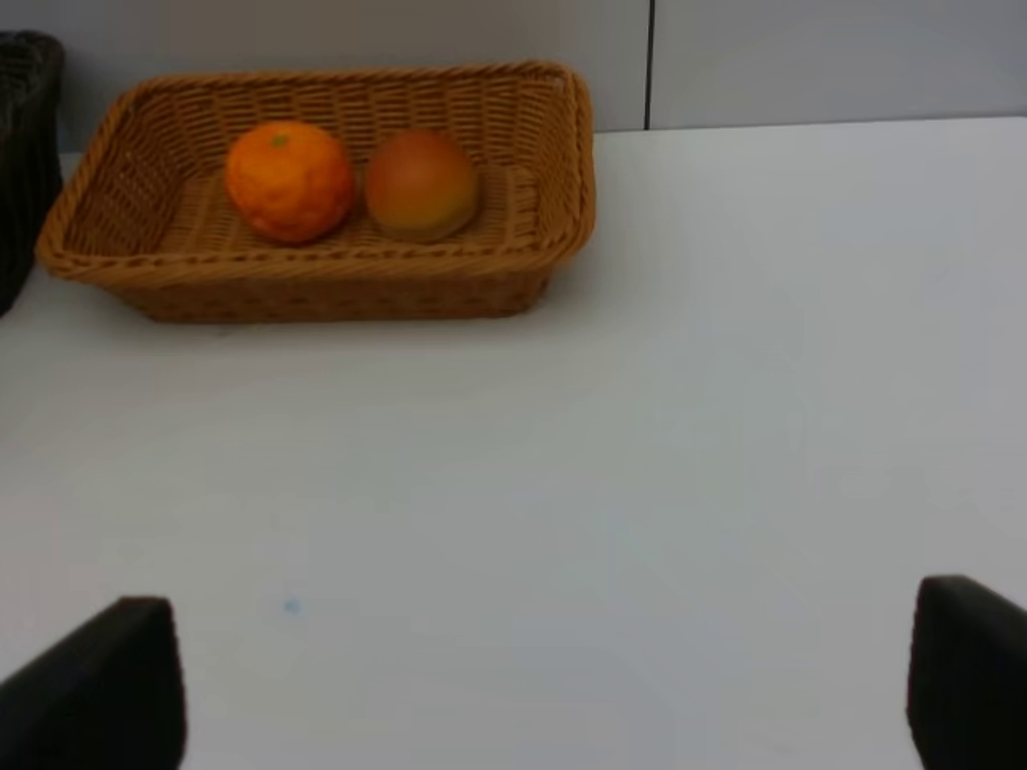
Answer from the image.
### What's the range from the camera to the light basket at (321, 289), in centimetres?
52.8

### How long is the light basket at (321, 289) physically, in centimetres?
30.1

